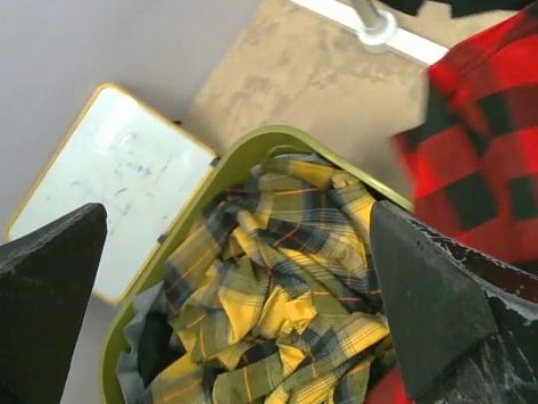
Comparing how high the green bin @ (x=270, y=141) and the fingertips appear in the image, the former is higher.
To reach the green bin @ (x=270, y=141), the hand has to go right.
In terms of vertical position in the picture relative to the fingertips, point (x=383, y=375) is further down.
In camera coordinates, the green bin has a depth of 0.508 m.
